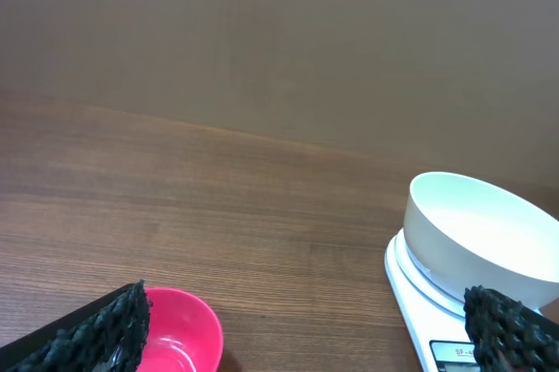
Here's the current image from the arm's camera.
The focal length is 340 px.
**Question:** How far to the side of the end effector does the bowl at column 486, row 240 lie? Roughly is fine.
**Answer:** For the bowl at column 486, row 240: 20 cm to the right.

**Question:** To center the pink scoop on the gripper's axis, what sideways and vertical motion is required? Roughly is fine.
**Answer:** 9 cm to the left and 14 cm down should do it.

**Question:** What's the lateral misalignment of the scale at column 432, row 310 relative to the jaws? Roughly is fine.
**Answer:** Something like 11 cm to the right.

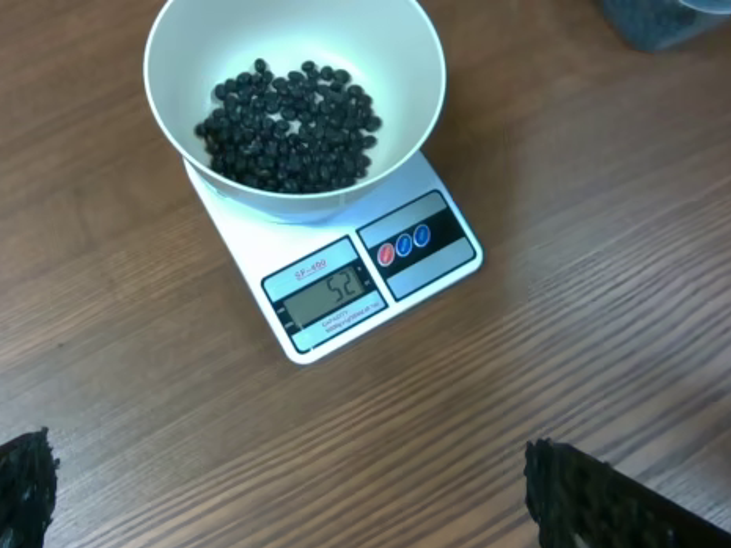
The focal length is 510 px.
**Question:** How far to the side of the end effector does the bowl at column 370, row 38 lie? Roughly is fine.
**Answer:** For the bowl at column 370, row 38: 4 cm to the right.

